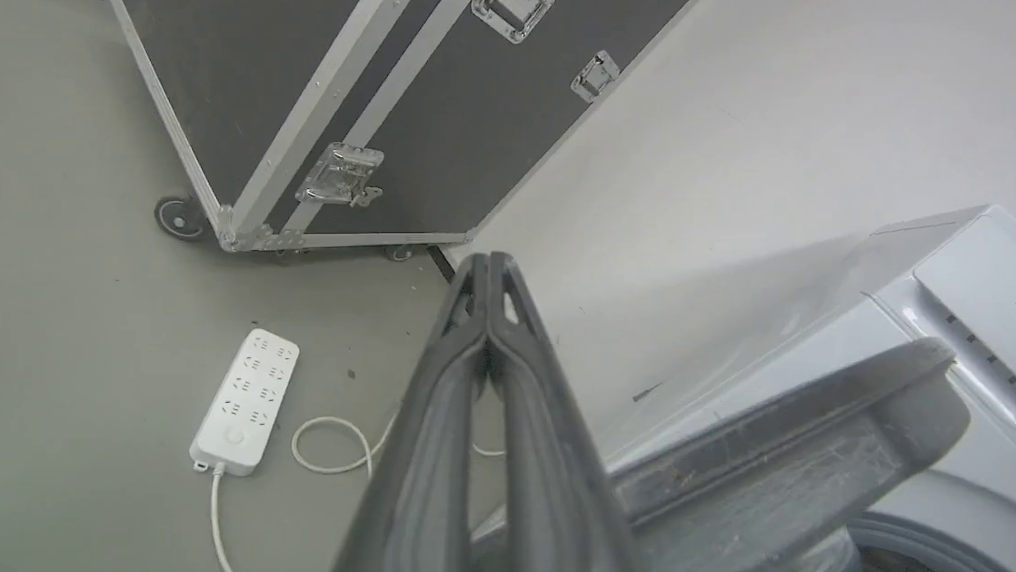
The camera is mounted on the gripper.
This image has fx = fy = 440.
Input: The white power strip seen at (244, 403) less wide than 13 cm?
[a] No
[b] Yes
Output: b
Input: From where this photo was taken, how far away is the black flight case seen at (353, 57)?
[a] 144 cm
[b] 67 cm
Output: b
